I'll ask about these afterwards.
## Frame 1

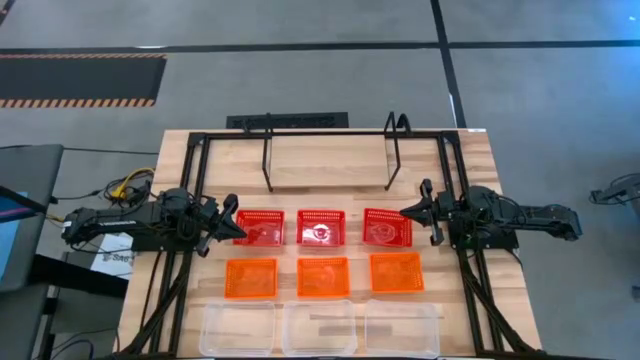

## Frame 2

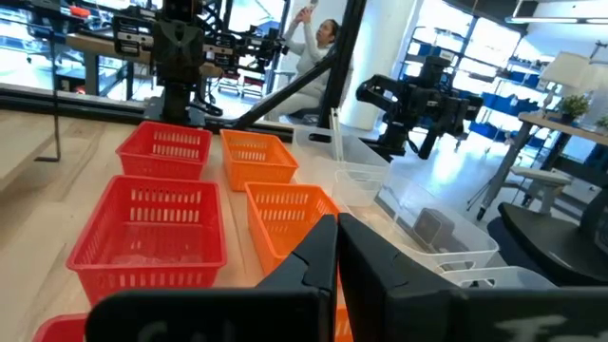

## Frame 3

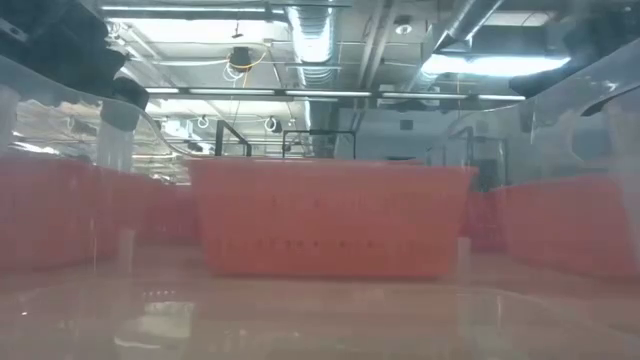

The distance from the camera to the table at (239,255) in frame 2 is 36cm.
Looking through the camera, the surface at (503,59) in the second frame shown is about 386cm away.
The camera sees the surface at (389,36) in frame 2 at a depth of 373cm.
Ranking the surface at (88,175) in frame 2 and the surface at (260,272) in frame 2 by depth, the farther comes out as the surface at (88,175) in frame 2.
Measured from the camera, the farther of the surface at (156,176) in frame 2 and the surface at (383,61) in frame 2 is the surface at (383,61) in frame 2.
